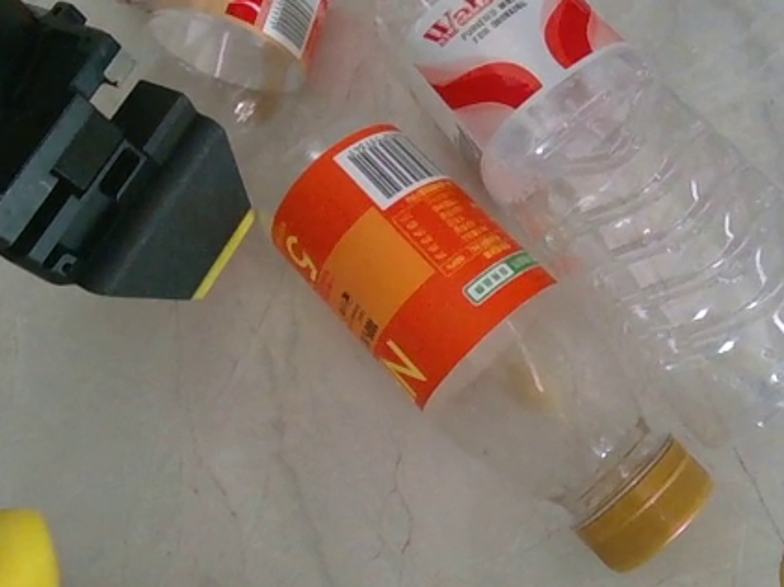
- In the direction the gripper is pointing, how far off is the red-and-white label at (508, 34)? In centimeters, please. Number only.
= 15.7
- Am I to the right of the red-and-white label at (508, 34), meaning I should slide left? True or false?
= false
